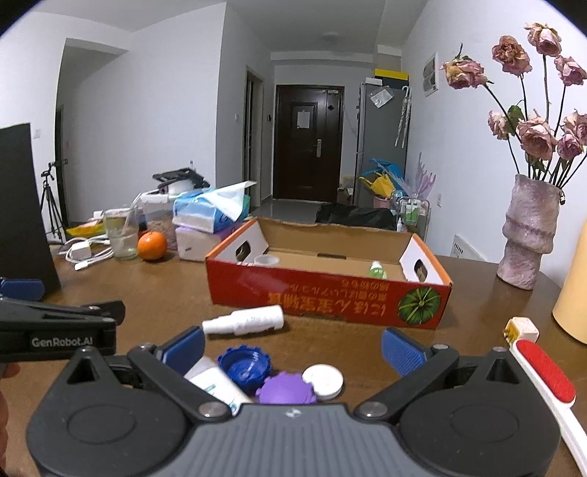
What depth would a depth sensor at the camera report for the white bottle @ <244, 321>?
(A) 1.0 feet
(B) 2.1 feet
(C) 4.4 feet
A
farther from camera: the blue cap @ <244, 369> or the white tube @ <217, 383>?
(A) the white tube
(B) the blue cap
B
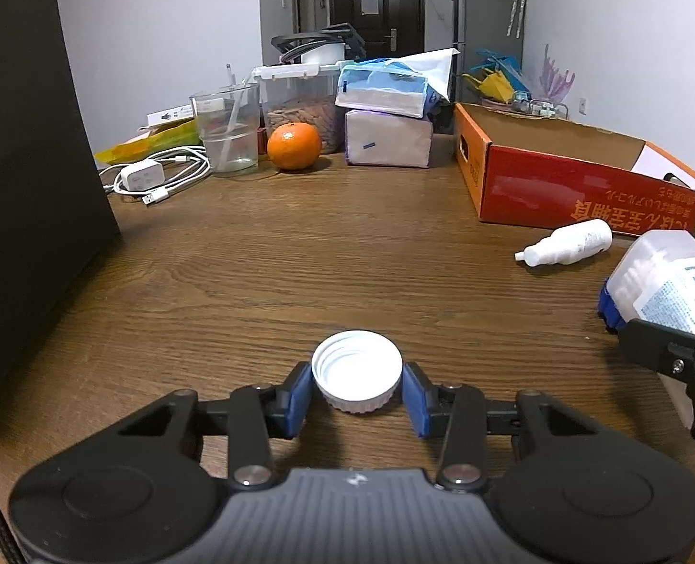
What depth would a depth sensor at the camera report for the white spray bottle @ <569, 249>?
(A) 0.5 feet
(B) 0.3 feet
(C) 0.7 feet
C
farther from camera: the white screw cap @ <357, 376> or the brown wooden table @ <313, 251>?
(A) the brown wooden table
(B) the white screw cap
A
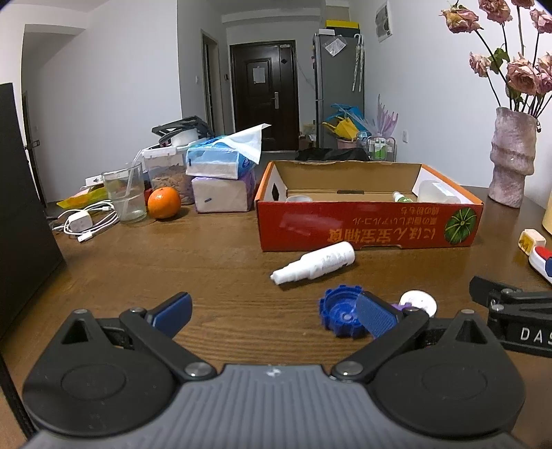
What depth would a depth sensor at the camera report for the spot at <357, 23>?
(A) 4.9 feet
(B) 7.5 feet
B
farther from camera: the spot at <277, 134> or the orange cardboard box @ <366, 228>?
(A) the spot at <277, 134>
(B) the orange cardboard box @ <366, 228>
A
